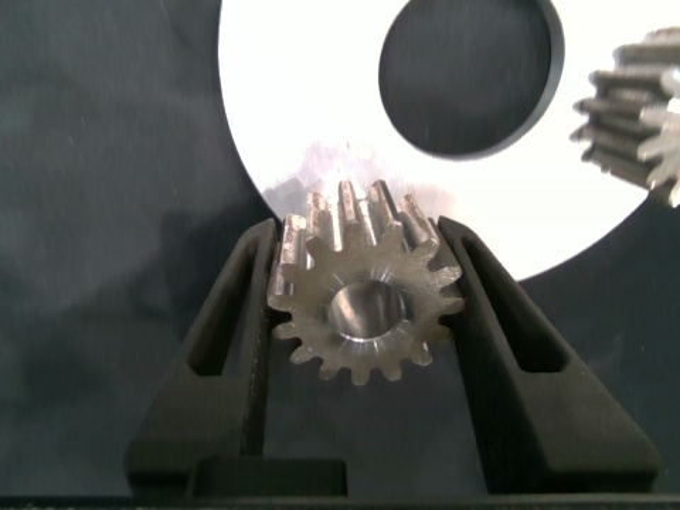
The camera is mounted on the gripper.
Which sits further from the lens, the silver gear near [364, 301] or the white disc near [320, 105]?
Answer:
white disc
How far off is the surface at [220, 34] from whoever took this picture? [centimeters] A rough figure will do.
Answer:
12
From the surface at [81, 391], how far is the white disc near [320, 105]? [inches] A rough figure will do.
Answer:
6
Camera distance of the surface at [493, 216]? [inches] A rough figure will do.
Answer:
6
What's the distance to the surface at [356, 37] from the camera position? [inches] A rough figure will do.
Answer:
5
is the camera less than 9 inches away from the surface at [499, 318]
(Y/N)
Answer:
Y
